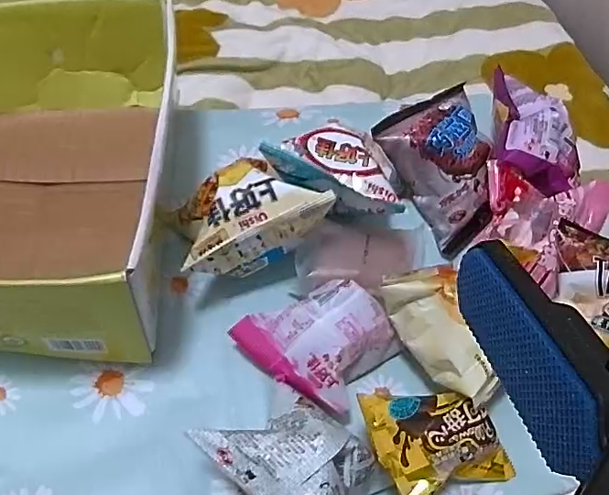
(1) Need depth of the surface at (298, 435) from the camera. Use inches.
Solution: 13.2 in
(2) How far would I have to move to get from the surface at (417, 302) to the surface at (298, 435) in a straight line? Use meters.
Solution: 0.126 m
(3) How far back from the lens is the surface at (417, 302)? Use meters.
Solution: 0.397 m
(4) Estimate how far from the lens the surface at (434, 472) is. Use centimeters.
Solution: 32.2 cm
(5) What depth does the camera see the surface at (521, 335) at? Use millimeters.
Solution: 101 mm
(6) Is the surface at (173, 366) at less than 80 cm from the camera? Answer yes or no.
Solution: yes
